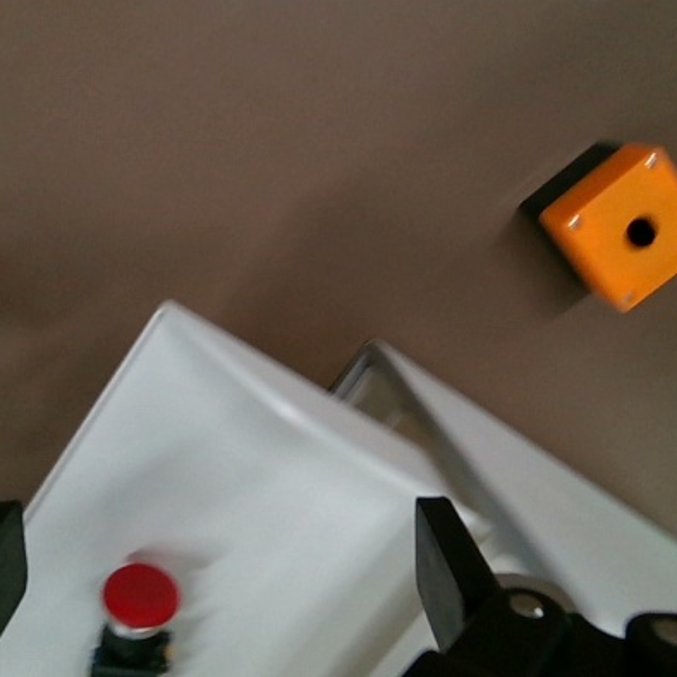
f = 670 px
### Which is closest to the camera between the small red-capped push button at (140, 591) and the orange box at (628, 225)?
the small red-capped push button

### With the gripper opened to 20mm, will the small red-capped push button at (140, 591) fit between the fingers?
nope

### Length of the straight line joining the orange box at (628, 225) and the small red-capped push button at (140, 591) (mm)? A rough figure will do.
~357mm

